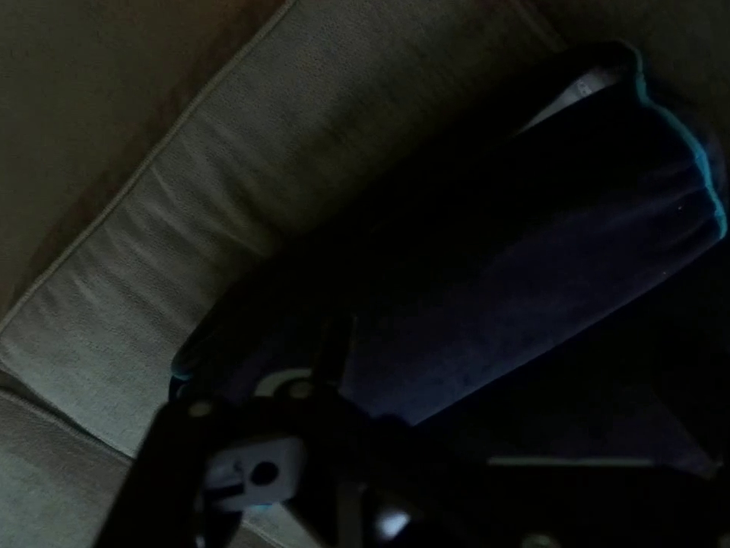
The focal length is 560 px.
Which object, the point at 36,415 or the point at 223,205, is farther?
the point at 36,415

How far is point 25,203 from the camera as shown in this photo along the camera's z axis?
0.953m

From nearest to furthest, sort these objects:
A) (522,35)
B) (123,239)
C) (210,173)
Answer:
(522,35), (210,173), (123,239)

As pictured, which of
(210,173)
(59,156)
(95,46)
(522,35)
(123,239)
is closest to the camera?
(522,35)

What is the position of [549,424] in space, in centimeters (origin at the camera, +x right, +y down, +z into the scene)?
(13.8, 11.2, 40.8)

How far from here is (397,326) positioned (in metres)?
0.371

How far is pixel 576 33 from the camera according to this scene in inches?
16.52

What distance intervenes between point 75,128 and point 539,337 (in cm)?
81.3

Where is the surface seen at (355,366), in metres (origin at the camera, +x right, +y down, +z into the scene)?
(-0.006, 0.062, 0.377)

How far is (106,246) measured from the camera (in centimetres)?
51.1

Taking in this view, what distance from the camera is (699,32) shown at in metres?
0.412

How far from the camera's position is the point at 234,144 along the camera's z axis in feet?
1.502

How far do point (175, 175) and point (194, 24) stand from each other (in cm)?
44.9

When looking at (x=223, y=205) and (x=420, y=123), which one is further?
(x=223, y=205)

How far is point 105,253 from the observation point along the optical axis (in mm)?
512

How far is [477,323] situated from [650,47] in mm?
257

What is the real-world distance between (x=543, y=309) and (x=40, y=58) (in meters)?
0.848

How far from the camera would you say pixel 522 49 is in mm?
417

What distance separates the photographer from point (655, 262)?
36.2cm

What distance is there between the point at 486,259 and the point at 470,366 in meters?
0.082

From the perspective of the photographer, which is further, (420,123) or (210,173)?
(210,173)

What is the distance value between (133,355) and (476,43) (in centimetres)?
41.0

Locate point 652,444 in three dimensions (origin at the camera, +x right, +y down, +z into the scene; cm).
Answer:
(21.0, 12.5, 39.6)
